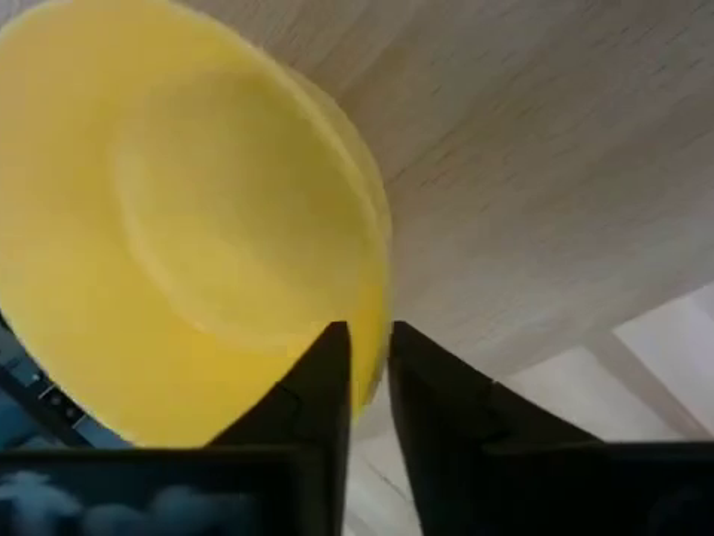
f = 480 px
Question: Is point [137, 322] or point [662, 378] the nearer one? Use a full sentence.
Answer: In this photo, of point [137, 322] and point [662, 378], the one closer to the camera is point [137, 322].

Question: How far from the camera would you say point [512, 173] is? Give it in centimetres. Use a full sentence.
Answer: Point [512, 173] sits 13 cm from the camera.

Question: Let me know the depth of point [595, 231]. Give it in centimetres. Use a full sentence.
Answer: In this image, the depth of point [595, 231] is roughly 13 cm.

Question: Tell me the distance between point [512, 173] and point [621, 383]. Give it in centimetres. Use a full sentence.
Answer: The distance of point [512, 173] from point [621, 383] is about 25 cm.

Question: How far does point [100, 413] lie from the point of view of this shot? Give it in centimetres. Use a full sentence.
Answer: Looking through the camera, point [100, 413] is about 15 cm away.

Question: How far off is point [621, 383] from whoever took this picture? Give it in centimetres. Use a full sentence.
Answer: From the viewpoint of this photo, point [621, 383] is 31 cm away.

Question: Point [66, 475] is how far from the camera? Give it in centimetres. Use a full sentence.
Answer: The scene depth at point [66, 475] is 3 cm.

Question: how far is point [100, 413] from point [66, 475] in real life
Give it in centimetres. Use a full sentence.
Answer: The real-world distance between point [66, 475] and point [100, 413] is approximately 13 cm.

